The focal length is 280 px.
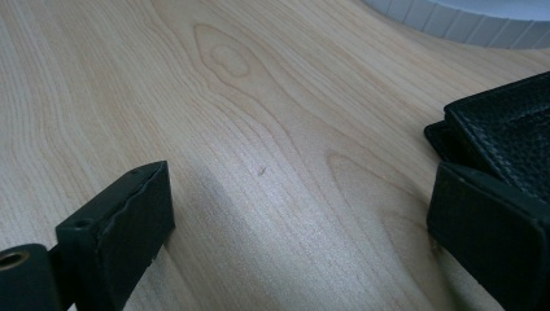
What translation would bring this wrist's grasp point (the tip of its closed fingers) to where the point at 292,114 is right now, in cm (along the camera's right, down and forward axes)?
(-0.1, -2.4, 0.7)

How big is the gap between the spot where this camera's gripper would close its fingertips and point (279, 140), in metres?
0.014

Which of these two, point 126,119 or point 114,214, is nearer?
point 114,214

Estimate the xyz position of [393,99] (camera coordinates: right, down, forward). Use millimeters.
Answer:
(52, -24, 122)

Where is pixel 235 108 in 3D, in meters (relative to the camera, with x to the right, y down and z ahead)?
(-0.017, -0.020, 0.121)

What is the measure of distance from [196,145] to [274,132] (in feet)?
0.103

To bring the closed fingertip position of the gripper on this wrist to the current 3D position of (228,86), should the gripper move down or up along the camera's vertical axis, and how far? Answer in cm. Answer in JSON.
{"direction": "up", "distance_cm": 3.8}

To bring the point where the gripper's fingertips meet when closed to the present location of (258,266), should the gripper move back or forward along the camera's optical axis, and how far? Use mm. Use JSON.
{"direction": "back", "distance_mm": 21}

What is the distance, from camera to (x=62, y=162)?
109 millimetres

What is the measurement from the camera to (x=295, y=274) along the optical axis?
90 millimetres

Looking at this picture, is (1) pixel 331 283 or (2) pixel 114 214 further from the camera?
(1) pixel 331 283

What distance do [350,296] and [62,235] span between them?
0.254 feet

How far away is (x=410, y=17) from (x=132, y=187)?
0.147 m

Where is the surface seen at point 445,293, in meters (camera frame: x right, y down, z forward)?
(0.053, 0.043, 0.087)

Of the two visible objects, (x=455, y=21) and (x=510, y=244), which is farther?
(x=455, y=21)

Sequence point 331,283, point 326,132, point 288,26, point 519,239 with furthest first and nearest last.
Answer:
point 288,26
point 326,132
point 331,283
point 519,239

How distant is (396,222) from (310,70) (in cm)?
7.5

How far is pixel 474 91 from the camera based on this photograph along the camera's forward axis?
124 mm

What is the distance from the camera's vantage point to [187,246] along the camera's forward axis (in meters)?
0.094

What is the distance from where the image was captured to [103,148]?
112 mm

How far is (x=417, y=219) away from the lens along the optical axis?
0.098 metres

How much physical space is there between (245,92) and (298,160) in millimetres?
40

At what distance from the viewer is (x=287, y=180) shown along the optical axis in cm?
10.5

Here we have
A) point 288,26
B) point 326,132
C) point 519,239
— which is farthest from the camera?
point 288,26

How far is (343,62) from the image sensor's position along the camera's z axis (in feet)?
0.434

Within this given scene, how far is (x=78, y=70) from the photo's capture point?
13.1 cm

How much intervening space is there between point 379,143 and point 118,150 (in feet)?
0.340
